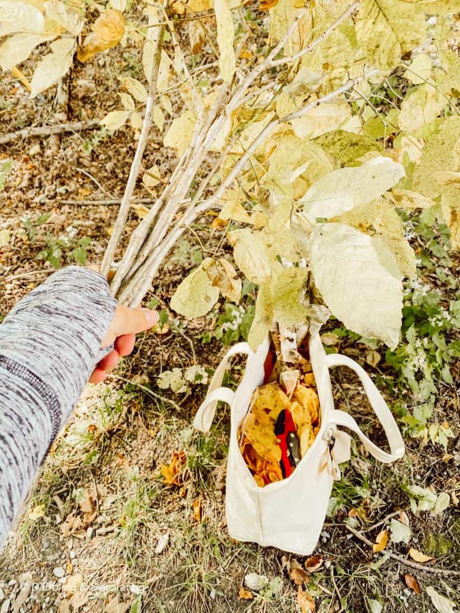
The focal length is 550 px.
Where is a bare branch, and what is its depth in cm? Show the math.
Position in the image: (135, 161)
Endpoints: (106, 276), (163, 25)
Span in the image = sqrt((163 - 106)**2 + (276 - 25)**2) = 257 px
Real span ~ 37.2 cm
Depth = focal length * real span / span in the image = 550 * 37.2 / 257 = 79.6 cm
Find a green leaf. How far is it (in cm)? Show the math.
Position in the image: (358, 281)
Endpoints: (323, 224), (396, 344)
Span in the image = sqrt((396 - 323)**2 + (344 - 224)**2) = 140 px
Real span ~ 13.5 cm
Depth = focal length * real span / span in the image = 550 * 13.5 / 140 = 53.0 cm
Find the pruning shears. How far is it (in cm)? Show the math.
Position in the image: (287, 442)
Endpoints: (284, 409), (289, 476)
Span in the image = sqrt((289 - 284)**2 + (476 - 409)**2) = 67 px
Real span ~ 13.9 cm
Depth = focal length * real span / span in the image = 550 * 13.9 / 67 = 114.1 cm
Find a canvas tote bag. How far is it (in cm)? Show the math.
Position in the image: (314, 471)
Endpoints: (265, 545), (318, 335)
Span in the image = sqrt((318 - 265)**2 + (545 - 335)**2) = 217 px
Real span ~ 44.8 cm
Depth = focal length * real span / span in the image = 550 * 44.8 / 217 = 113.5 cm
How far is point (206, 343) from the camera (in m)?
1.56
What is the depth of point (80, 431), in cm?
147.9
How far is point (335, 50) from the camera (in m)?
0.64
